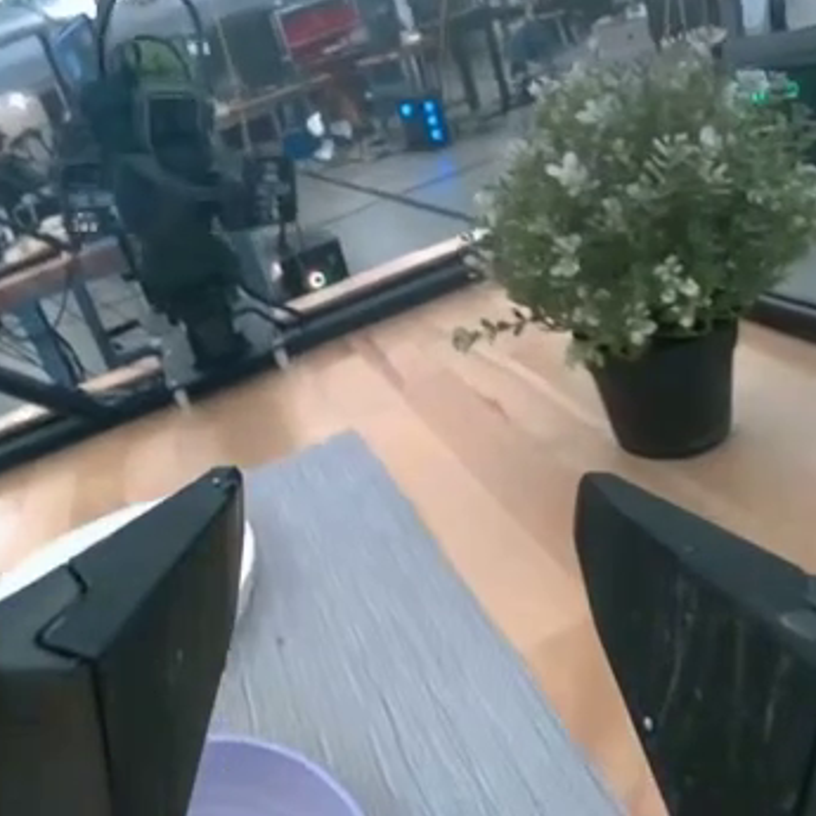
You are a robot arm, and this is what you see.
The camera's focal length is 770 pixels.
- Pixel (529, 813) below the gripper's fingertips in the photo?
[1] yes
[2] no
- 1
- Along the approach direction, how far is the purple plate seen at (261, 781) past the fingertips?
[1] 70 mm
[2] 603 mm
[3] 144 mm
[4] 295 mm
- 3
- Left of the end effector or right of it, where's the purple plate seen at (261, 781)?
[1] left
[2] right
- 1
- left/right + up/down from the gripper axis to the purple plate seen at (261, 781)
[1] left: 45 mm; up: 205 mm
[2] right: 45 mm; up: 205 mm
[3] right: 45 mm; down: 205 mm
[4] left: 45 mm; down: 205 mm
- 4
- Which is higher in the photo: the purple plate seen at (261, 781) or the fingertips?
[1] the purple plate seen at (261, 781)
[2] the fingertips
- 2
